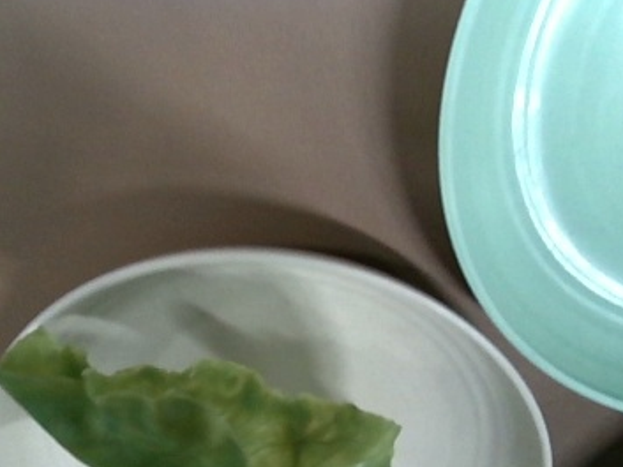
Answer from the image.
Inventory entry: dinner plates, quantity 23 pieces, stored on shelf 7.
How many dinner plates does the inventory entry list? The entry lists 23 dinner plates.
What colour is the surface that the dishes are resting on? The surface is brown.
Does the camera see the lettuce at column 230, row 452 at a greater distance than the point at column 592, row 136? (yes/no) No
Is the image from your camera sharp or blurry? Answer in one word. Blurry
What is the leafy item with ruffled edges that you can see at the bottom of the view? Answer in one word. Lettuce
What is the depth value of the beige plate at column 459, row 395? About 22.6 centimetres
